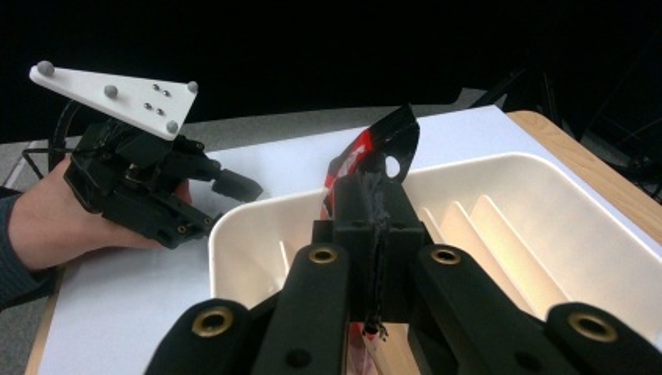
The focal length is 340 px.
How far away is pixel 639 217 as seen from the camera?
346 mm

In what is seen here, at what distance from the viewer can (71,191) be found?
0.236 metres

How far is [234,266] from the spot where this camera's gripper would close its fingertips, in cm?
13.0

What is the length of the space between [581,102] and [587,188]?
1.135 m

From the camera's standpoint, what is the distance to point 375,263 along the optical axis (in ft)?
0.268

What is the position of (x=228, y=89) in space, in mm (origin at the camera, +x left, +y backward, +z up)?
(376, -1252, 359)

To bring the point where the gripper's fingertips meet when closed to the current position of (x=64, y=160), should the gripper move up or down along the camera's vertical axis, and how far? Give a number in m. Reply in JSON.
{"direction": "up", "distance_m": 0.027}

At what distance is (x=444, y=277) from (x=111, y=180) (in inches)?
8.82

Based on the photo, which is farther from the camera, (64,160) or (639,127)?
(639,127)

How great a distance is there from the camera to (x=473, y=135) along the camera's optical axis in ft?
1.346

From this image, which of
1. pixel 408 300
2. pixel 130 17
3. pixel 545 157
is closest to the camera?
pixel 408 300

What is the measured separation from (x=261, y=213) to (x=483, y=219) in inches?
6.61

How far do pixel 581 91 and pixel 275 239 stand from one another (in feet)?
4.692

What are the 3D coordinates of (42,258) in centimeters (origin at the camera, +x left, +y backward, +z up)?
(20.2, -23.6, -5.0)

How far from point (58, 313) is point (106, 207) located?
10.3 centimetres

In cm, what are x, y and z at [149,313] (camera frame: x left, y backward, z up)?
(13.6, -25.3, -9.5)

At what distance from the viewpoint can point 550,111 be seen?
4.199ft

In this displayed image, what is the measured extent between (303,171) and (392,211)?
28.4 centimetres

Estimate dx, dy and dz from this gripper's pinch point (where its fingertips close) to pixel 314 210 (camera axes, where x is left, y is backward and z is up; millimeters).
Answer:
(19, -110, -9)

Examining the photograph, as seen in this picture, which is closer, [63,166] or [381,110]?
[63,166]

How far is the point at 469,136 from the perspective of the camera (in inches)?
16.09

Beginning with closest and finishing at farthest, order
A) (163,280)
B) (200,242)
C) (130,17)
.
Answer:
1. (163,280)
2. (200,242)
3. (130,17)

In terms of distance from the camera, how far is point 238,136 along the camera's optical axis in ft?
4.218

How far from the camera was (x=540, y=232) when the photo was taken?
249 mm

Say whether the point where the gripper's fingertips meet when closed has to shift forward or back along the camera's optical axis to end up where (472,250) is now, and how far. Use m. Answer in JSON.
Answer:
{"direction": "forward", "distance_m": 0.130}

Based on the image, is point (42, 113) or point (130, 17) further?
point (42, 113)

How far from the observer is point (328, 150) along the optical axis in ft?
1.276
